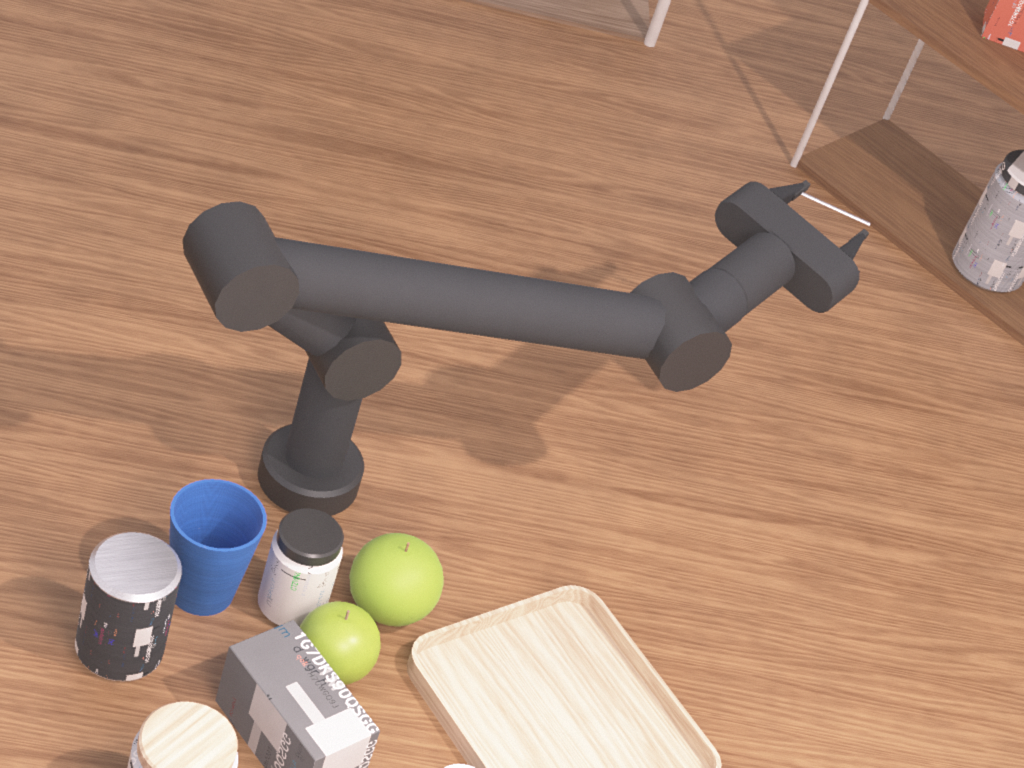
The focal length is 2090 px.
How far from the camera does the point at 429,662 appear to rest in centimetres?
182.2

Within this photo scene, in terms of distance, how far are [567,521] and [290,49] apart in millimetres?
751

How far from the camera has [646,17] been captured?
2675 mm

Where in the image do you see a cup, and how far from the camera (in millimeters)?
[214,526], 1809 millimeters

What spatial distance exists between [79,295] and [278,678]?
54.5 cm

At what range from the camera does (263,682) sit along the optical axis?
5.483ft

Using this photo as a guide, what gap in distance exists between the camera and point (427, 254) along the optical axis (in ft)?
7.31

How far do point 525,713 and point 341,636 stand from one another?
0.603 feet

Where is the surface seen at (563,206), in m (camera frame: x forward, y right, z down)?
(2.351, 0.058, -0.200)

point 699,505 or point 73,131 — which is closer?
point 699,505

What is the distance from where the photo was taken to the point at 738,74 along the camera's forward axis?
2.64 metres

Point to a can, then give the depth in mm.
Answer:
(127,606), 1658 mm

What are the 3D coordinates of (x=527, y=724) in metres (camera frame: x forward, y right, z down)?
(1.800, 0.013, 0.293)

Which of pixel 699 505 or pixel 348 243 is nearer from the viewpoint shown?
pixel 699 505

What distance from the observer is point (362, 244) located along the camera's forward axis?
7.262 ft

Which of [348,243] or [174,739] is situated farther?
[348,243]

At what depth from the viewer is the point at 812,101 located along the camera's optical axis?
2642mm

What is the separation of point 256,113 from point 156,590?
0.81m

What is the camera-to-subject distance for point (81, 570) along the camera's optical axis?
180.1 cm
